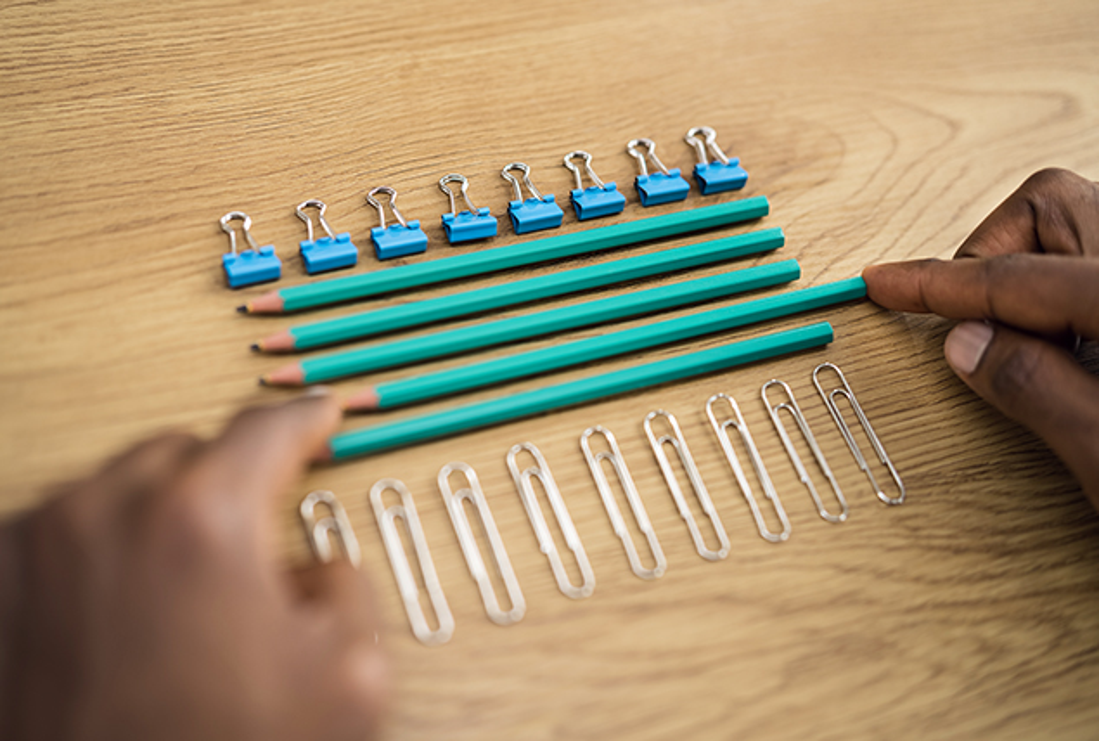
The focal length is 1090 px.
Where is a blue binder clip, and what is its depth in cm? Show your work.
Position in the image: (248, 258)
Endpoints: (227, 213), (260, 281)
Apparent size = sqrt((260 - 227)^2 + (281 - 213)^2) = 76 px
Physical size ≈ 2.3 cm
Distance from the camera = focal length * physical size / apparent size = 1090 * 2.3 / 76 = 33.0 cm
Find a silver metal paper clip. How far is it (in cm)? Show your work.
Position in the image: (404, 563)
Endpoints: (383, 478), (438, 644)
Apparent size = sqrt((438 - 383)^2 + (644 - 478)^2) = 175 px
Physical size ≈ 5.0 cm
Distance from the camera = focal length * physical size / apparent size = 1090 * 5.0 / 175 = 31.1 cm
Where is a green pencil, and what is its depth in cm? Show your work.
Position in the image: (532, 328)
Endpoints: (262, 380), (796, 270)
Apparent size = sqrt((796 - 262)^2 + (380 - 270)^2) = 545 px
Physical size ≈ 17.2 cm
Distance from the camera = focal length * physical size / apparent size = 1090 * 17.2 / 545 = 34.4 cm
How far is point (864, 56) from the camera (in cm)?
43.3
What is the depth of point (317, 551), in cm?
30.8
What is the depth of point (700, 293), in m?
0.363
